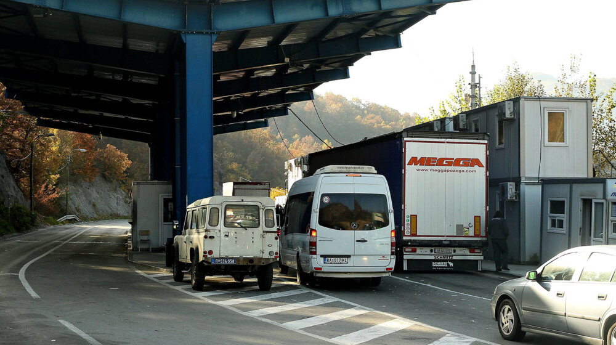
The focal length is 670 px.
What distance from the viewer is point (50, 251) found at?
30.2m

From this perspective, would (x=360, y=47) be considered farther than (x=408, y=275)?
Yes

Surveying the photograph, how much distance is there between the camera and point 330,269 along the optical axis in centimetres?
1574

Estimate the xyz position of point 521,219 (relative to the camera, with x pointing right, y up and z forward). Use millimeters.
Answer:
(7497, -1634, 23516)

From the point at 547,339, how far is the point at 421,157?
979 centimetres

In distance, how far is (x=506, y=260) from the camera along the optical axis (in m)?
20.7

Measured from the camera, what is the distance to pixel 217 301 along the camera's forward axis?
1422 cm

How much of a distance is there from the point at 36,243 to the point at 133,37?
54.3 ft

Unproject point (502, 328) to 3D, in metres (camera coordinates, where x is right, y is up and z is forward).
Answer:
(2.92, -2.34, 10.03)

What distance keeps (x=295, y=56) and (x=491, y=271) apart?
40.3 ft

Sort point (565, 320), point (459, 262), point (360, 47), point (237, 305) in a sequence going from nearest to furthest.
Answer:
point (565, 320), point (237, 305), point (459, 262), point (360, 47)

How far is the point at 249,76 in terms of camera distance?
33.1m

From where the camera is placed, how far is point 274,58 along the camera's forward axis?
27.8 meters

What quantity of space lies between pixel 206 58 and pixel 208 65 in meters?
0.25

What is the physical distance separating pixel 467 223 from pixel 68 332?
12.6 meters

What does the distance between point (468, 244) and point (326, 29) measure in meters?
10.9

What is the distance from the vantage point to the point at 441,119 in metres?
29.4

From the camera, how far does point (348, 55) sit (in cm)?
2778

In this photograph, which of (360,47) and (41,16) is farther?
(360,47)

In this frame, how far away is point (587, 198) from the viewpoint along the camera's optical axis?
20.8 m

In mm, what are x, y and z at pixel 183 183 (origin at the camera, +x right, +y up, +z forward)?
(-4367, -399, 23438)

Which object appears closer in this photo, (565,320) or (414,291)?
(565,320)

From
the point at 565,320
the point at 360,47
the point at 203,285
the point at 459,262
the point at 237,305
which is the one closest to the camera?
the point at 565,320
